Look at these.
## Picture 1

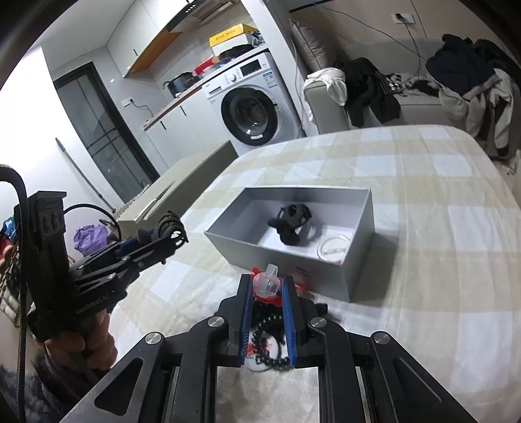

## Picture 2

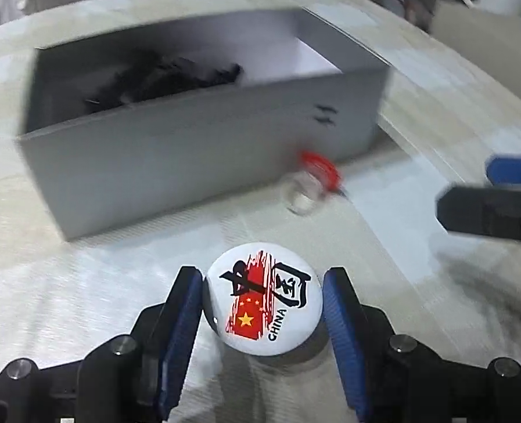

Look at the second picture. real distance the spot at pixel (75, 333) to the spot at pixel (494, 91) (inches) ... 17
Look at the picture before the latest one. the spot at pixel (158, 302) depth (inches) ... 12
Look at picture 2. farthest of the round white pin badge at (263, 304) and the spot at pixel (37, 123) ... spot at pixel (37, 123)
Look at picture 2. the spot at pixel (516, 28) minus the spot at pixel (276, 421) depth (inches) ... 10
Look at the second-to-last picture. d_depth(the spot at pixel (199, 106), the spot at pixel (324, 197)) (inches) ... 54
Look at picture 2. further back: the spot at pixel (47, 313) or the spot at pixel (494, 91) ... spot at pixel (494, 91)
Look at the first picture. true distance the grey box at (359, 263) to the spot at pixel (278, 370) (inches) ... 5
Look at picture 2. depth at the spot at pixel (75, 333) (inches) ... 5
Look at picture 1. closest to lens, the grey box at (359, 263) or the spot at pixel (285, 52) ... grey box at (359, 263)
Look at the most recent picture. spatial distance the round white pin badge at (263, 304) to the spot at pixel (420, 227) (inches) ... 4
